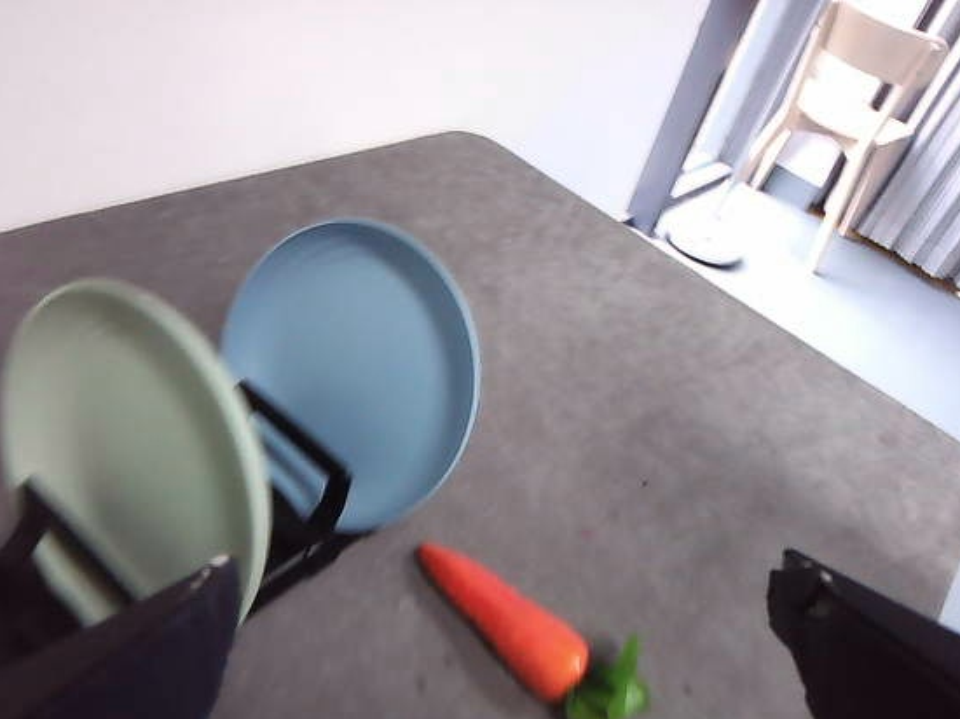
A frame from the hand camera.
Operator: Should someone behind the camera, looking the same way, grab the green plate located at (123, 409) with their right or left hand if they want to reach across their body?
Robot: right
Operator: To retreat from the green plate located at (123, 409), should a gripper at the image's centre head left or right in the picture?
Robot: right
